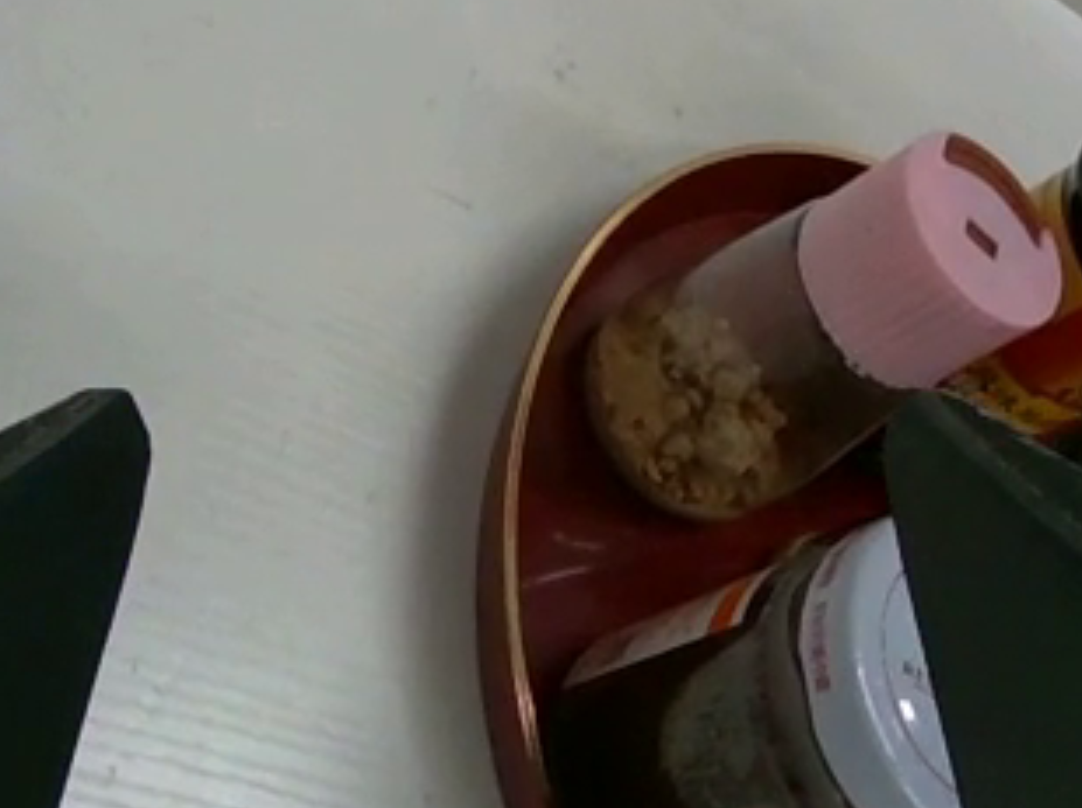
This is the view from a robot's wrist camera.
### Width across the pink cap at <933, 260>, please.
5.3 cm

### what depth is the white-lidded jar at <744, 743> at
24.3 cm

